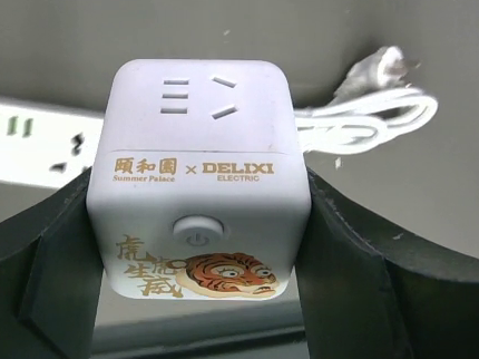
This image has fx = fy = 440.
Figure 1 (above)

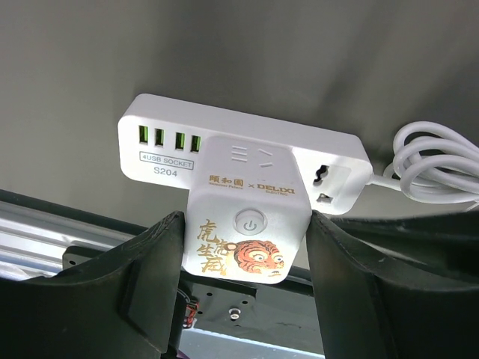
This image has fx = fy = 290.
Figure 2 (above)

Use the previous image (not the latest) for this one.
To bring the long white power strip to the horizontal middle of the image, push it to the right.
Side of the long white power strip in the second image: left.
